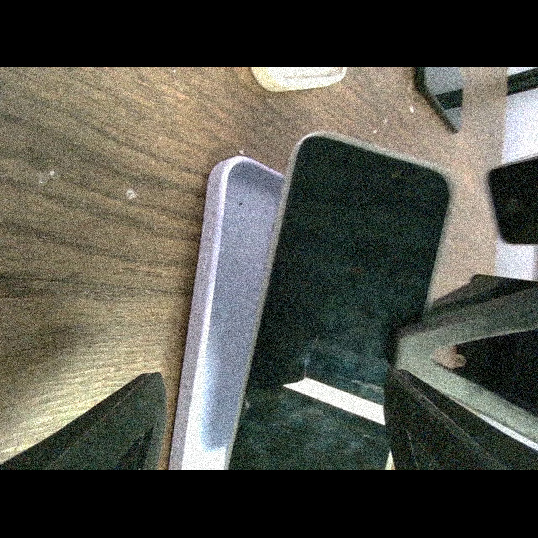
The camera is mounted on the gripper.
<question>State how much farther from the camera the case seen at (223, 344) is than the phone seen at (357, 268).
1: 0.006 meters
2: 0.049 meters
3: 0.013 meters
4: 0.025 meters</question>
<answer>4</answer>
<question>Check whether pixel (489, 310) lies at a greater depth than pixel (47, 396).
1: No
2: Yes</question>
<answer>2</answer>
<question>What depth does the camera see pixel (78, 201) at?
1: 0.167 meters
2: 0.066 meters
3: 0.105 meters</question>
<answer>3</answer>
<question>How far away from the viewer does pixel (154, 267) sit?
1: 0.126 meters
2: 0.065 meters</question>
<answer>1</answer>
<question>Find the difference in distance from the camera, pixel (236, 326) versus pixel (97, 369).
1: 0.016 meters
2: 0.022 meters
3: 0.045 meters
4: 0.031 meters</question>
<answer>3</answer>
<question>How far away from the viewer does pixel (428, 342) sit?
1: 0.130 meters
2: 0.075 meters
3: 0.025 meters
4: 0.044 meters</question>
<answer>1</answer>
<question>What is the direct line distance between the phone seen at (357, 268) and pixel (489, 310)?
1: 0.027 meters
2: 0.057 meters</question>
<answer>2</answer>
